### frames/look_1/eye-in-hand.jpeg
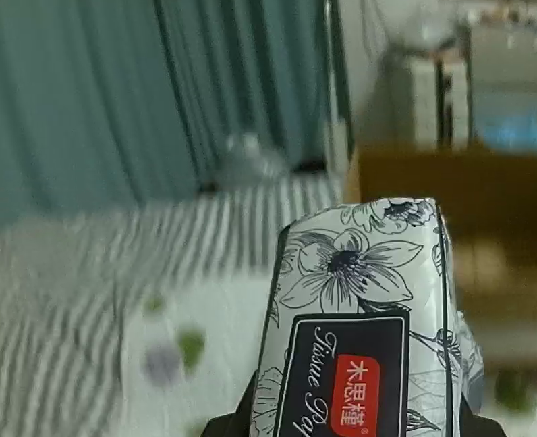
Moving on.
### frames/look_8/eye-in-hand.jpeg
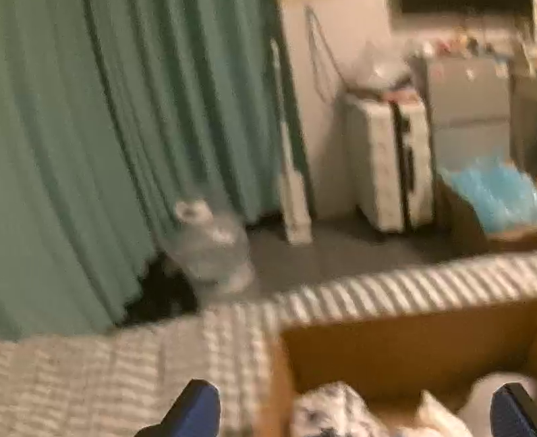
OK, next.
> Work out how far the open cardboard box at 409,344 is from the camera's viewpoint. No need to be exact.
~12 inches
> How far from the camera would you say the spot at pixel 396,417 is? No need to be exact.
~12 inches
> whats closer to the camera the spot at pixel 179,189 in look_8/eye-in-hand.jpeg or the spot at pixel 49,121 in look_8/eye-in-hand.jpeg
The spot at pixel 49,121 in look_8/eye-in-hand.jpeg
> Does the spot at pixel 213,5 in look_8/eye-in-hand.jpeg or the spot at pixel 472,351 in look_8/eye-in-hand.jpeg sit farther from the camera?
The spot at pixel 213,5 in look_8/eye-in-hand.jpeg
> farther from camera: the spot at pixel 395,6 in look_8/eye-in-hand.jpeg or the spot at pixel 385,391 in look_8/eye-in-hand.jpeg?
The spot at pixel 395,6 in look_8/eye-in-hand.jpeg
